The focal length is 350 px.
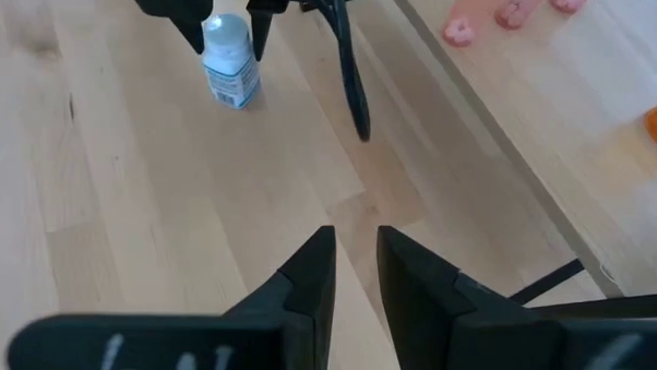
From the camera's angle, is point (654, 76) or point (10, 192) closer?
point (654, 76)

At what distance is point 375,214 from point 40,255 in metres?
0.298

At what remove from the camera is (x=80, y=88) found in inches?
14.11

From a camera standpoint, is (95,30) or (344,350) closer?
(344,350)

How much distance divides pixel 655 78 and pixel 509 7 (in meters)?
0.113

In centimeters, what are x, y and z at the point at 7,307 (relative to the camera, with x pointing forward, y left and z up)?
(27.5, 25.9, -9.9)

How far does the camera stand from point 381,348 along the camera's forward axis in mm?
297

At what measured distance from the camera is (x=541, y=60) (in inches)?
9.55

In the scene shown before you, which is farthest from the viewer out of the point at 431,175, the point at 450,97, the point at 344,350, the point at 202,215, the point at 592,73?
the point at 450,97

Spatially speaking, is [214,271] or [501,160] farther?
[501,160]

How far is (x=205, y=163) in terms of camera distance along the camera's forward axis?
0.343 m

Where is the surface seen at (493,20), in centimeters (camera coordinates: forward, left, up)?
(25.3, -11.9, 11.9)

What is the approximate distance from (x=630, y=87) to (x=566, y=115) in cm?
5.9

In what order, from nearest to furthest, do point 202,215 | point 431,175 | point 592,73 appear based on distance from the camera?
point 592,73 < point 202,215 < point 431,175

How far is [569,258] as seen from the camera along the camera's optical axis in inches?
13.67

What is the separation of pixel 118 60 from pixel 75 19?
8.2 centimetres

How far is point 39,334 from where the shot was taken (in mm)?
34

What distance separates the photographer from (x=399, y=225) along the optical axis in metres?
0.341

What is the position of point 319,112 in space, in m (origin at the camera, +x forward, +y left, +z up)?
(0.381, 0.010, 0.078)

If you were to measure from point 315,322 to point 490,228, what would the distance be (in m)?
0.331

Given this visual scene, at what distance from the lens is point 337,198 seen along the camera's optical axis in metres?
0.345

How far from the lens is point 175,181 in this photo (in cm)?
33.2

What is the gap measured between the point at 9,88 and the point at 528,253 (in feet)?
1.802
